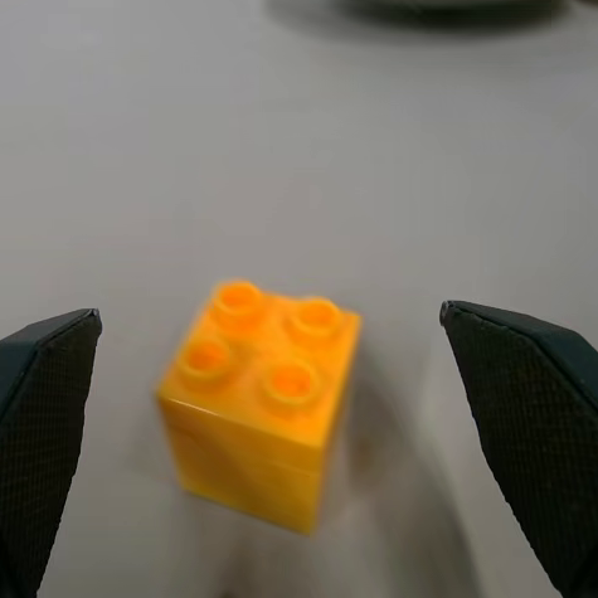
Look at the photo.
<question>How wide is the orange-yellow cube where the fingers would close on it? (Unit: millimeters)</question>
<answer>33 mm.</answer>
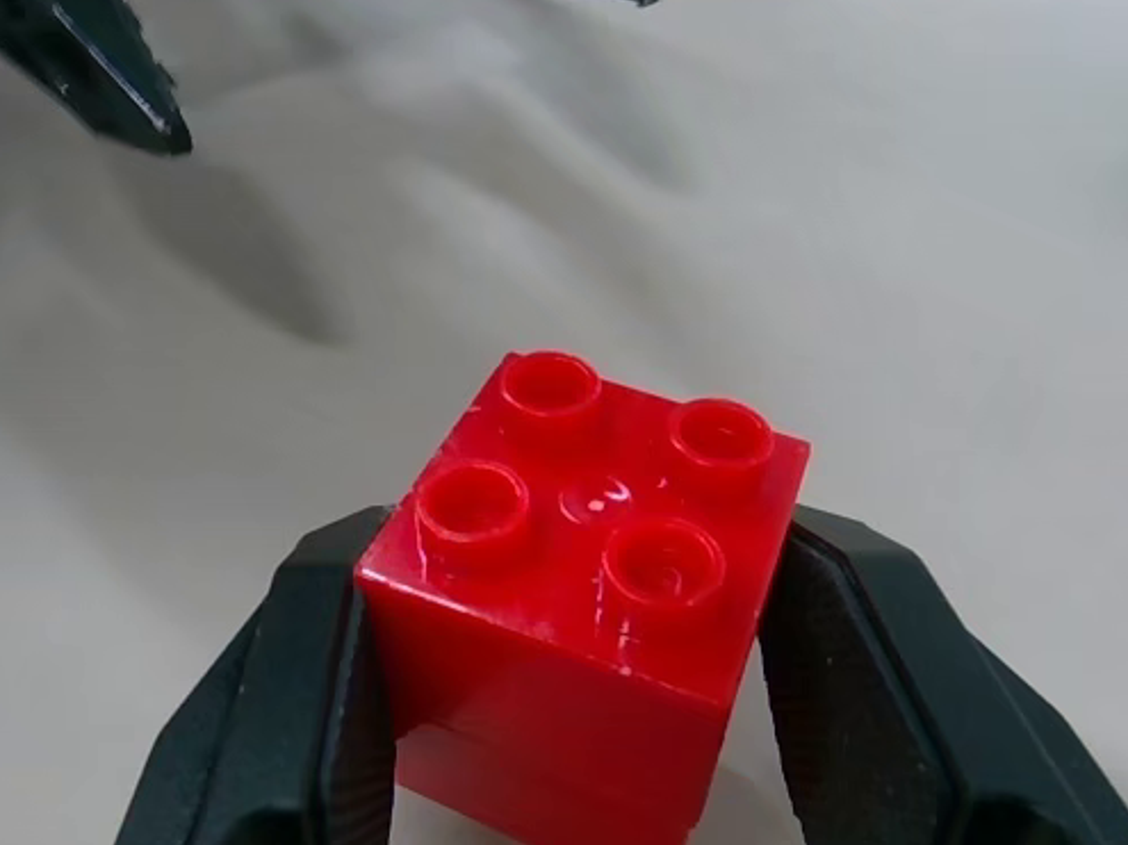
<question>How wide is the red cube near column 568, row 577 where the fingers would close on it? (Unit: millimeters)</question>
<answer>32 mm.</answer>
